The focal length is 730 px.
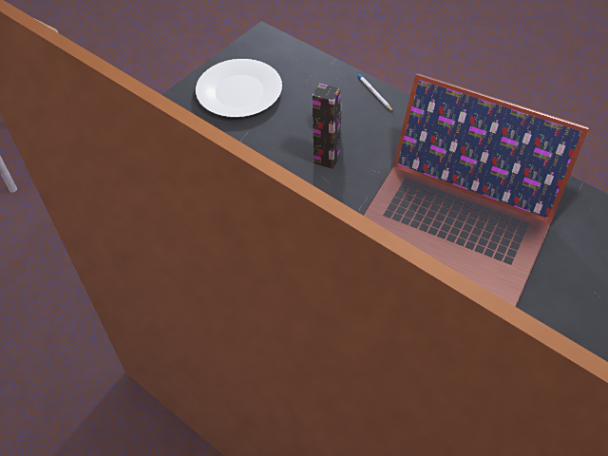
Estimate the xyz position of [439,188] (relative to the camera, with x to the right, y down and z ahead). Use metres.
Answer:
(0.276, -0.080, 1.482)

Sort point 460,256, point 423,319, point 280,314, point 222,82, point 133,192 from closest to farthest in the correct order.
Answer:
point 423,319 < point 280,314 < point 133,192 < point 460,256 < point 222,82

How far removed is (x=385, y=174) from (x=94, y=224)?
0.601 meters

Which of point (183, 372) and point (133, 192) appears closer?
point (133, 192)

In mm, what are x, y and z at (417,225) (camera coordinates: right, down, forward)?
(223, -5, 1424)

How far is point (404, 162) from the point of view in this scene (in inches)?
59.28

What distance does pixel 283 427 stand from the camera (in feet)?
4.867

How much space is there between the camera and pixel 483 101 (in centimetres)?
137.5

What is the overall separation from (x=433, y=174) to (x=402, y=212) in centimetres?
11.3

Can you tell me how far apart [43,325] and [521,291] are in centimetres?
160.7

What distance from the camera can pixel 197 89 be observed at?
5.505ft

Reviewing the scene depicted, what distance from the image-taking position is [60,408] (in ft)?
7.084

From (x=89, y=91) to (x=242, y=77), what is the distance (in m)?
0.723

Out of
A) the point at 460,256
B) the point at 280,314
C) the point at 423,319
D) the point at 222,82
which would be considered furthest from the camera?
the point at 222,82

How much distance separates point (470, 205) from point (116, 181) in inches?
27.21

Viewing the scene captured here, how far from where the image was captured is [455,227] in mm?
1420

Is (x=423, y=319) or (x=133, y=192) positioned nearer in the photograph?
(x=423, y=319)

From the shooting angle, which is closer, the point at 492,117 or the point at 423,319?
the point at 423,319

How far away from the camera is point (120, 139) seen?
107.3cm

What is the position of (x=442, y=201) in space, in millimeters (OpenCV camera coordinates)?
(278, -52, 1459)

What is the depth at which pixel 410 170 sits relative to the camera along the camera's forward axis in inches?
59.33

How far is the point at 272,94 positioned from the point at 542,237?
680 millimetres

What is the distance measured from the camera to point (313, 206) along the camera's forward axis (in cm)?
82.8
